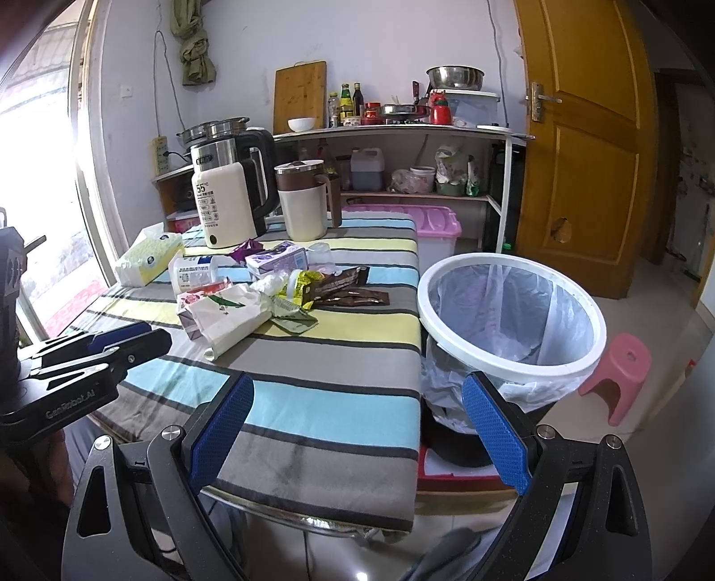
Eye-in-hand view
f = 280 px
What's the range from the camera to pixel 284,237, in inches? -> About 19.8 in.
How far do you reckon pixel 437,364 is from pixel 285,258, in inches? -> About 8.9 in.
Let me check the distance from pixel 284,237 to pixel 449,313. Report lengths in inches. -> About 12.9 in.
